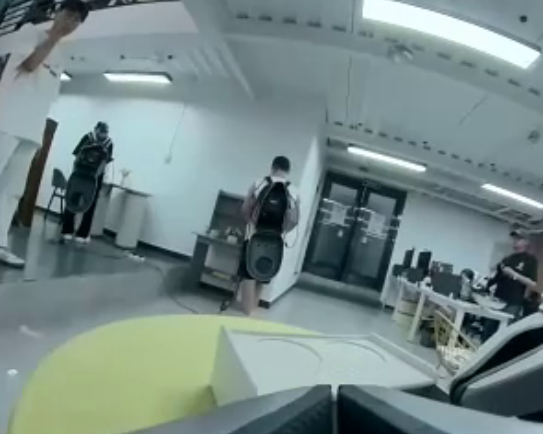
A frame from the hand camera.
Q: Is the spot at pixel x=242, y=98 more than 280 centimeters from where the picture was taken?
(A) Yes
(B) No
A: (A) Yes
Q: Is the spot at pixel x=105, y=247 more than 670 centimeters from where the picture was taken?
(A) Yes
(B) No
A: (B) No
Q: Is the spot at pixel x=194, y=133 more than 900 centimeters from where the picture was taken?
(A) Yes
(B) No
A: (B) No
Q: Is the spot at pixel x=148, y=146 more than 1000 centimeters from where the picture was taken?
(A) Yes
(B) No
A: (B) No
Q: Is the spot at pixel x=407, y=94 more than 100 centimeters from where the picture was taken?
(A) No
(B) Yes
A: (B) Yes
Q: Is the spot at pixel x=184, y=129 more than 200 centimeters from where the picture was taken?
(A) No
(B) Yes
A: (B) Yes
